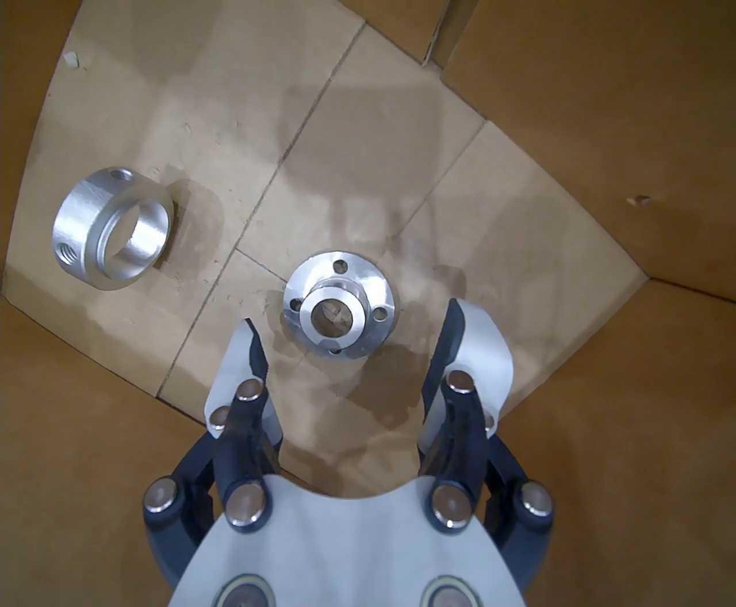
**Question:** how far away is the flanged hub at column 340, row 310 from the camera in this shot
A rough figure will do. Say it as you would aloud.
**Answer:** Six inches

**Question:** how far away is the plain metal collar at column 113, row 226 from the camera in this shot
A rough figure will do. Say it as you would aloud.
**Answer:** Four inches

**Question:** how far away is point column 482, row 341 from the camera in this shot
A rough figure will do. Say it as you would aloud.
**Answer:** Four inches

